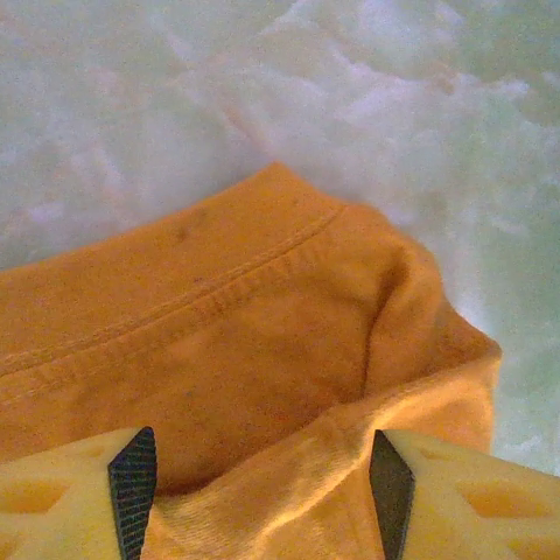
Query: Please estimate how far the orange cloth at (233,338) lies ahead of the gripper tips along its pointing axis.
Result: About 0.9 in
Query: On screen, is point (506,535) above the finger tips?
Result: No
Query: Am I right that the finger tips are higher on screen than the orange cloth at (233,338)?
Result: No
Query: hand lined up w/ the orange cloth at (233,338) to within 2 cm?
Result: Yes
